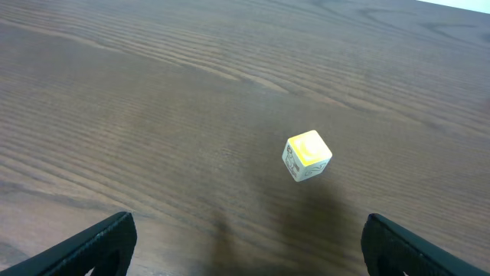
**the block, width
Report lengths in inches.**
about 1.6 inches

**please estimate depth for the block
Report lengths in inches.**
about 8.2 inches

